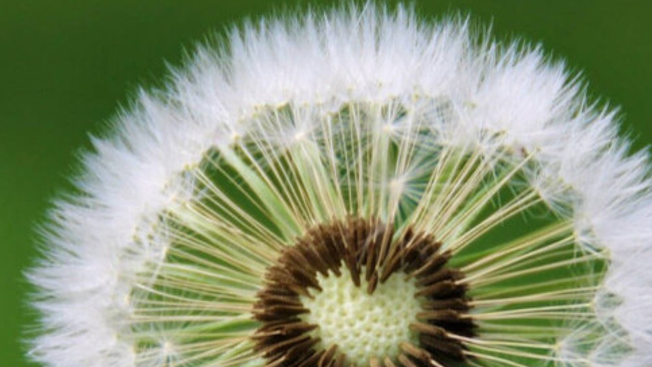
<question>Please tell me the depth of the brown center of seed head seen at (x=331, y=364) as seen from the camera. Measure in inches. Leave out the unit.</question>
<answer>5.9</answer>
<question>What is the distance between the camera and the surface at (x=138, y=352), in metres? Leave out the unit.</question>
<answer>0.159</answer>
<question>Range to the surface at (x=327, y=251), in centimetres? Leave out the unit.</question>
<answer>15.3</answer>
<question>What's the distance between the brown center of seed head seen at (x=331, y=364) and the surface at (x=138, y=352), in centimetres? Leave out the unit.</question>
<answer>1.6</answer>
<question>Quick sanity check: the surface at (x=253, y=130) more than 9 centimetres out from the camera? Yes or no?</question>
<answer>yes</answer>
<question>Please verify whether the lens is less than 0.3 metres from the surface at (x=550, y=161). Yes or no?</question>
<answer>yes</answer>
